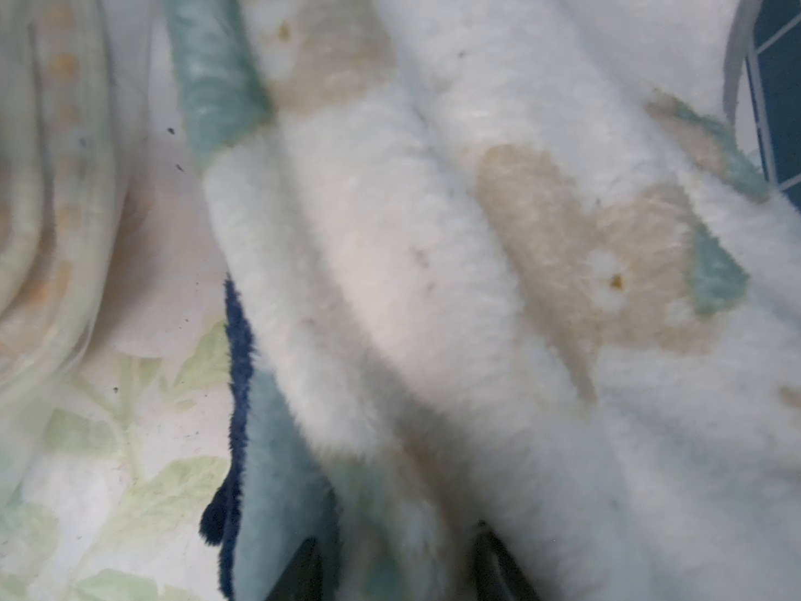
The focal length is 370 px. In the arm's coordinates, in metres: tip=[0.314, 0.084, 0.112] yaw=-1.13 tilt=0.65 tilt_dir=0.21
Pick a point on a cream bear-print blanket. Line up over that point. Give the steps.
Cream bear-print blanket: at (572, 347)
Going straight down, the gripper lands at: (356, 475)
Gap right in the picture ≈ 0.047 m
Gap up in the picture ≈ 0.048 m
Picture right, in the arm's axes = (cos(yaw), sin(yaw)) = (cos(-1.13), sin(-1.13)) = (0.427, -0.904)
Picture up, in the arm's axes = (-sin(yaw), cos(yaw)) = (0.904, 0.427)
Move = gap right × picture right + gap up × picture up = 0.047 × (0.427, -0.904) + 0.048 × (0.904, 0.427) = (0.063, -0.022) m
Goal = tip + move = (0.314, 0.084) + (0.063, -0.022) = (0.377, 0.062) m
Distance to move = √(0.063² + (-0.022)²) = 0.067 m
Already lined up (within 0.02 m)? 0.067 ≥ 0.02, so no
